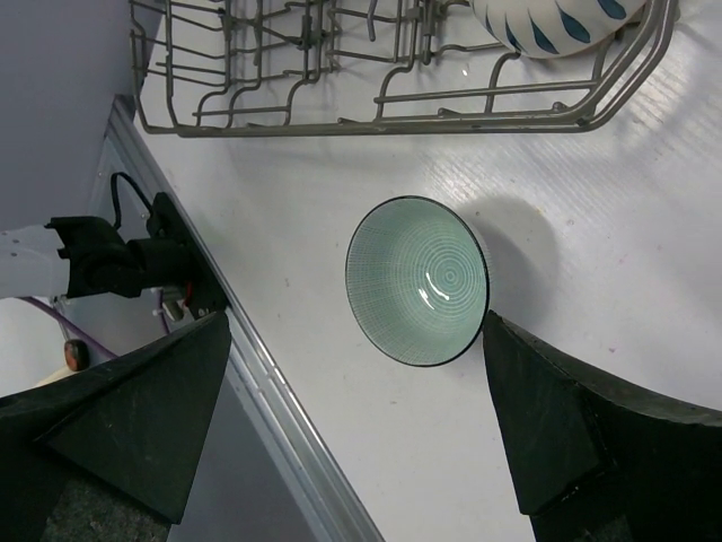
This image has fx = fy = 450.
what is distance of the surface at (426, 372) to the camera Maybe 0.363 m.
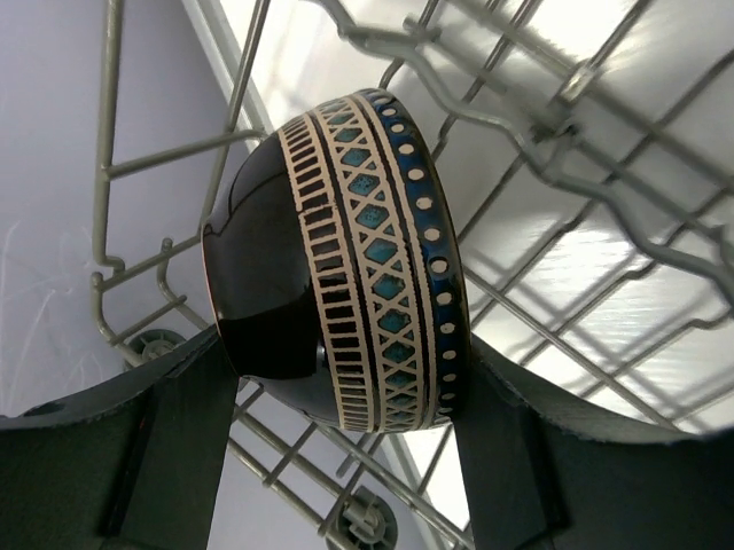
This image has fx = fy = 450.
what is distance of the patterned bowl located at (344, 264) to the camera Maybe 0.102 m.
